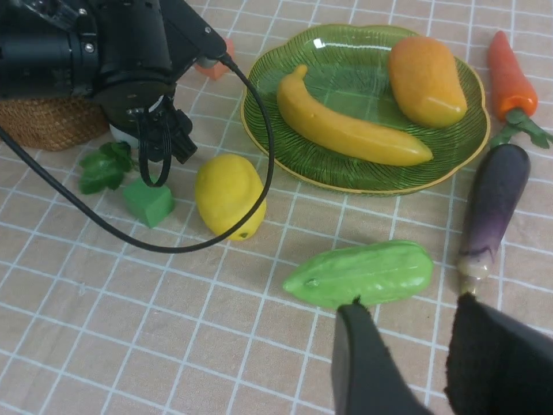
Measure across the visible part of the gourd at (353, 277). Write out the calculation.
True span ≈ 12.5 cm
Edge pixels: (283, 289), (432, 264)
Span in the image = √((432 - 283)² + (289 - 264)²) = 151 px
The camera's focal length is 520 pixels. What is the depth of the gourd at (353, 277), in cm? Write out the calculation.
Distance = focal length · true span / span in the image = 520 · 12.5 / 151 = 43.0 cm
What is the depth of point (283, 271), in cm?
48.7
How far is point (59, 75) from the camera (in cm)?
31.8
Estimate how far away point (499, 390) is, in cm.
10.0
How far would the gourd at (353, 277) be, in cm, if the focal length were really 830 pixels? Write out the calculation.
Distance = focal length · true span / span in the image = 830 · 12.5 / 151 = 68.7 cm
